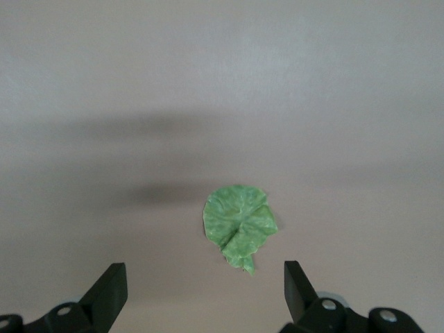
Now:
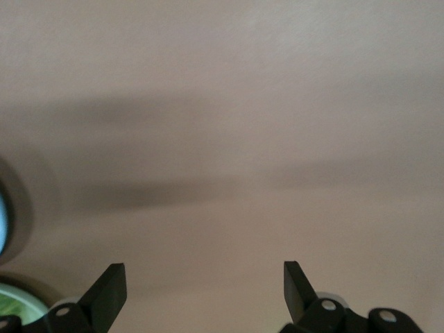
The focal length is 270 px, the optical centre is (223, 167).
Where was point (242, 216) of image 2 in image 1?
hidden
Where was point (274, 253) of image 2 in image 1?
[141, 310]
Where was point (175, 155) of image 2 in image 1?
[48, 231]
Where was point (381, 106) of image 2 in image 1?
[209, 195]
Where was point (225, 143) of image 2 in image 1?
[86, 222]
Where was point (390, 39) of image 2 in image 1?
[205, 147]
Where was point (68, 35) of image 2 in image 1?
out of view
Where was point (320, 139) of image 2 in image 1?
[163, 220]
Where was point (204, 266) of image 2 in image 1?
hidden
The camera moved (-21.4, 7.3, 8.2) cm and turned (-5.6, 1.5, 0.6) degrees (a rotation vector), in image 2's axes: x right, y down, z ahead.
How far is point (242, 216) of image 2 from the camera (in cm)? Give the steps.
In image 1: hidden, so can't triangulate
Depth ≈ 34.9 cm
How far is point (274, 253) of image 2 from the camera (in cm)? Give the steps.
In image 1: (141, 310)
Lens distortion: small
Without the rotation = (141, 310) rotated by (5.6, -1.5, -0.6) degrees = (138, 280)
Parallax in x = 138 − 274 = -136 px
Pixels from centre = 138 − 223 = -85 px
Depth = (focal length × move right − pixels from centre × move ahead) / parallax = (270 × (-21.4) − (-85) × 8.2) / (-136) = (-5778 − (-697)) / (-136) = -5081 / (-136) = 37.4 cm
